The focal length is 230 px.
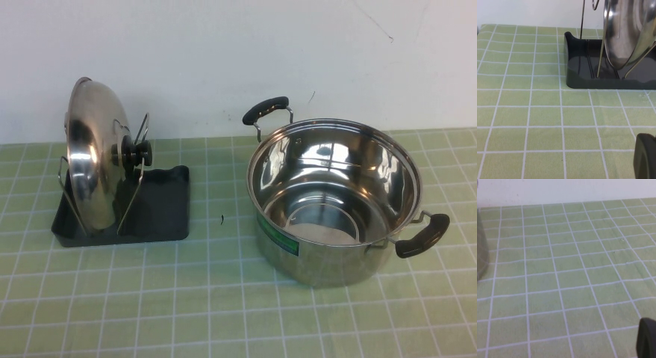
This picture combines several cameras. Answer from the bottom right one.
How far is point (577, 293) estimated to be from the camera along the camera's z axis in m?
0.331

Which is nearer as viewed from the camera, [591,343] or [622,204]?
[591,343]

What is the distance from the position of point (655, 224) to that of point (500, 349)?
394 millimetres

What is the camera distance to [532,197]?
53.2 cm

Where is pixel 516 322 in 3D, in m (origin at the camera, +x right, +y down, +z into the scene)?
(-0.065, 0.070, 0.291)

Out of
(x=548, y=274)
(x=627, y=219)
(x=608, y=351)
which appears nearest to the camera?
(x=608, y=351)

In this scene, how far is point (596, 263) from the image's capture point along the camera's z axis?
15.20 inches

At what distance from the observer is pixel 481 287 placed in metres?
0.337

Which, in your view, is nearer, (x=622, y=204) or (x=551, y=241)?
(x=551, y=241)

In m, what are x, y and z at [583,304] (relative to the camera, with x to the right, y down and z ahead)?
(0.024, 0.051, 0.316)

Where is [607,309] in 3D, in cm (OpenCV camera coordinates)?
(5.6, 5.6, 31.1)

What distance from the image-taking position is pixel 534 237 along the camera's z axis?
440 mm

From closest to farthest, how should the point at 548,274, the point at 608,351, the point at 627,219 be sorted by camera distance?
the point at 608,351 → the point at 548,274 → the point at 627,219

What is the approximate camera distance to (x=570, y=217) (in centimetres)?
50.2

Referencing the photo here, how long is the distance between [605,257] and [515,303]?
175mm

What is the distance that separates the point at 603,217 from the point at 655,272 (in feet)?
0.623

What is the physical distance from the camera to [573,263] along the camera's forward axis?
0.384 m

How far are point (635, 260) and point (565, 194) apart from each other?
24.9 centimetres

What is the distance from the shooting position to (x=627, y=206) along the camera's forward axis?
546mm

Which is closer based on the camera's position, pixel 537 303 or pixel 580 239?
pixel 537 303

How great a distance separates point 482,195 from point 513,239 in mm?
158

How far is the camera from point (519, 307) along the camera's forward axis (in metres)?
0.309

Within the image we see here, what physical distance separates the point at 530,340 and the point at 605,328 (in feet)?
0.308
